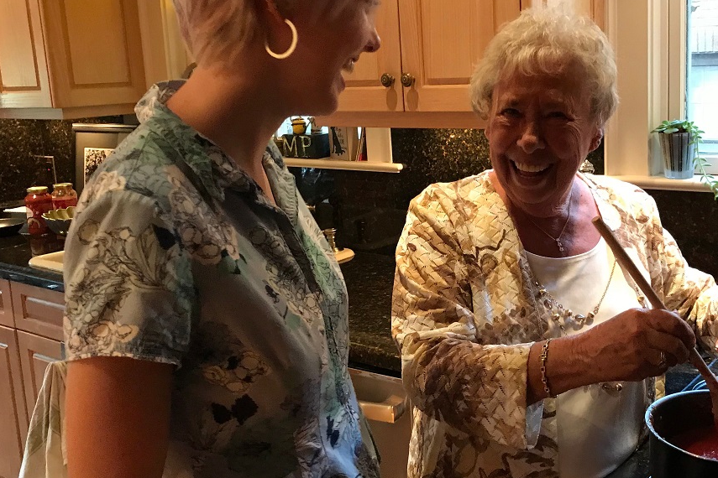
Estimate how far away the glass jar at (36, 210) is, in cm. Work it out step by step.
Edge pixels: (37, 186), (42, 235)
Actual span ≈ 20.4 cm
Apparent span = √((42 − 37)² + (235 − 186)²) = 49 px
Focal length ≈ 730 px
Depth = focal length × actual span ÷ apparent span = 730 × 20.4 ÷ 49 = 303.9 cm
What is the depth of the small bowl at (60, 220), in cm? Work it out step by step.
Edge pixels: (41, 216), (73, 216)
Actual span ≈ 12.4 cm
Apparent span = 73 − 41 = 32 px
Depth = focal length × actual span ÷ apparent span = 730 × 12.4 ÷ 32 = 282.9 cm
